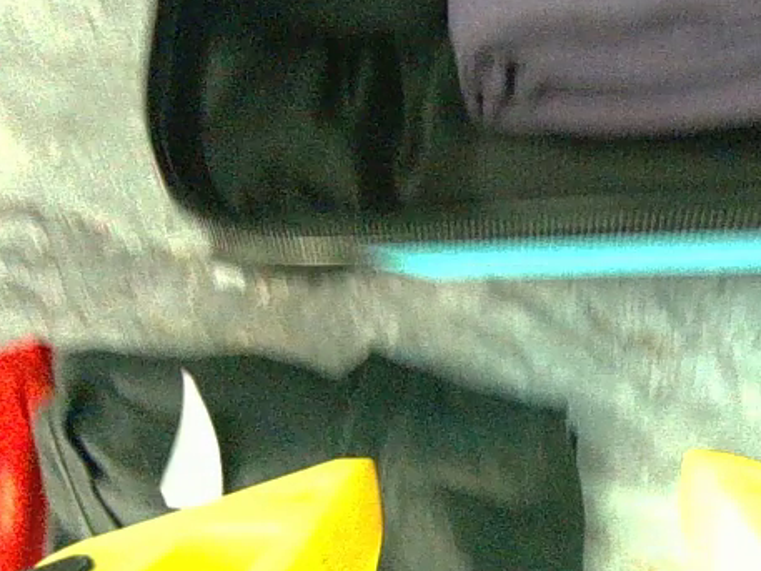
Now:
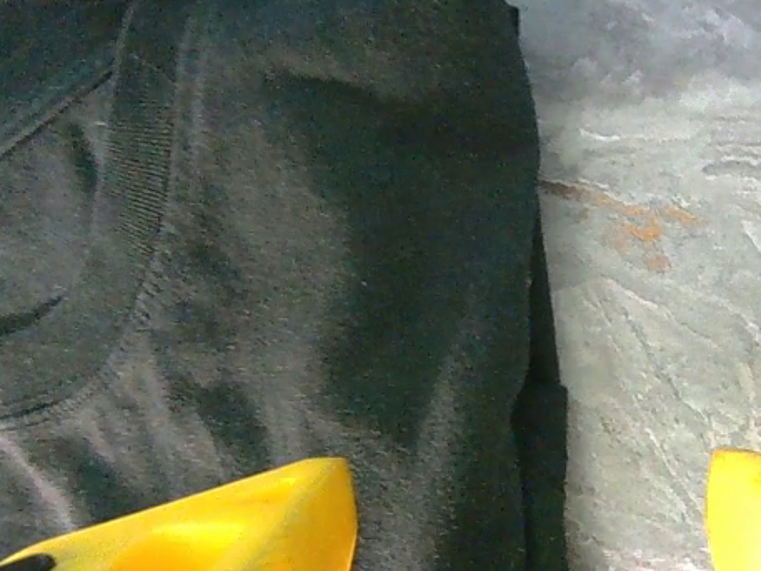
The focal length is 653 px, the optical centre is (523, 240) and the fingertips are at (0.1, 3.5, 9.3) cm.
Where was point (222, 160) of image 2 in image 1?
[402, 520]
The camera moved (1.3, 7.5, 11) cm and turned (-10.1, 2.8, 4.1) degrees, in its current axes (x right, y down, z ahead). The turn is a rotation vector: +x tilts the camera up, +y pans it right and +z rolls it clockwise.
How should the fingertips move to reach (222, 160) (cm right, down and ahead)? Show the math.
In image 1: (402, 520)
Lens distortion: small
Corrected for the turn = (402, 520) rotated by (10.1, -2.8, -4.1) degrees = (392, 402)
Parallax in y = 402 − 160 = 242 px
Pixels from centre = 402 − 240 = 162 px
Depth = (focal length × move down − pixels from centre × move ahead) ÷ parallax = (653 × 7.5 − 162 × 11) ÷ 242 = (4897.5 − 1782) ÷ 242 = 3115.5 ÷ 242 = 12.9 cm
Right of the camera = (x − centre x) × depth ÷ focal length = (222 − 523) × 12.9 ÷ 653 = -5.9 cm
Down from the camera = (y − centre y) × depth ÷ focal length = (160 − 240) × 12.9 ÷ 653 = -1.6 cm
Offset = (right, down, depth) − fingertips = (-5.9, -1.6, 12.9) − (0.1, 3.5, 9.3) = (-6.0, -5.1, 3.6) cm
Is that point where the fingertips would close? no
